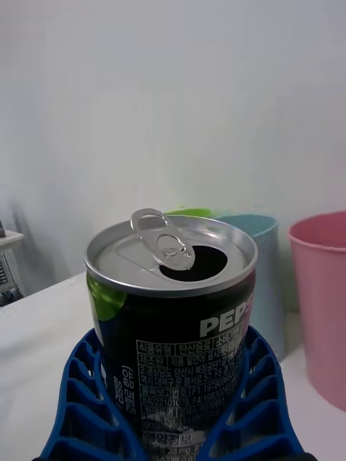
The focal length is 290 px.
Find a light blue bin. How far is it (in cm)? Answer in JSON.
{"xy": [263, 282], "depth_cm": 41.3}
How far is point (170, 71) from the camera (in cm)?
60.5
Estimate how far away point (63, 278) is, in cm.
158.4
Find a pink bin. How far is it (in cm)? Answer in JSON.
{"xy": [325, 302], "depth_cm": 31.7}
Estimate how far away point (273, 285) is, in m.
0.428
